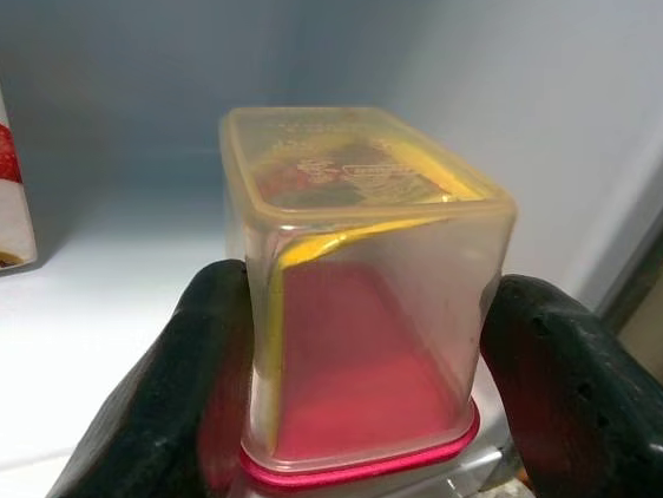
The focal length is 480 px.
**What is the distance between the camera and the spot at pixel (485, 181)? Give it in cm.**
10.0 cm from the camera.

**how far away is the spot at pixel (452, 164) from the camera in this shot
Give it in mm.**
Estimated at 110 mm.

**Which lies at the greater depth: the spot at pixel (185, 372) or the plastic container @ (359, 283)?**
The plastic container @ (359, 283) is further.

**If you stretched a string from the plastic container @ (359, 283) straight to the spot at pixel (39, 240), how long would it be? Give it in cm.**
Close to 16.6 cm.

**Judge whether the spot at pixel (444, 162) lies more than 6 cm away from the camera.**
yes

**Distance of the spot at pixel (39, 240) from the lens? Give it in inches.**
7.7 in, roughly.

